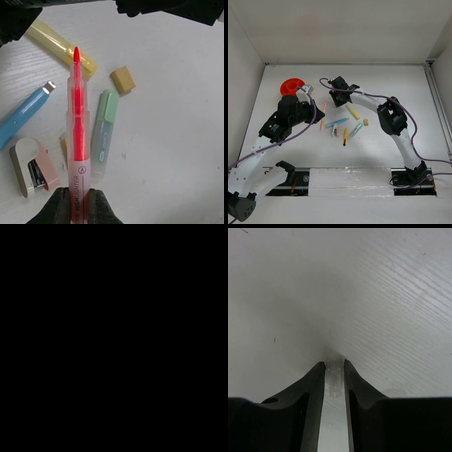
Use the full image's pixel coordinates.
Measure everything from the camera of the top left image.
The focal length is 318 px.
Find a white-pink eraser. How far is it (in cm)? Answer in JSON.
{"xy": [34, 168], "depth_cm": 34.9}
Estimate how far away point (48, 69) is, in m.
0.392
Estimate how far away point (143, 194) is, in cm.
43.4
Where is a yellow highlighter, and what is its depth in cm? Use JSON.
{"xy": [61, 46], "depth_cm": 39.2}
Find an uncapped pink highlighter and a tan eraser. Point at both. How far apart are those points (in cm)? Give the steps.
Uncapped pink highlighter: pixel (78, 136), depth: about 13.0 cm
Tan eraser: pixel (123, 80), depth: about 42.9 cm
Offset in the image plane: about 10.8 cm
Depth offset = 42.9 - 13.0 = 29.9 cm
Straight-line distance = sqrt(offset in the image plane^2 + depth offset^2) = sqrt(10.8^2 + 29.9^2) = 31.8 cm
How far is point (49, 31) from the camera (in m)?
0.388
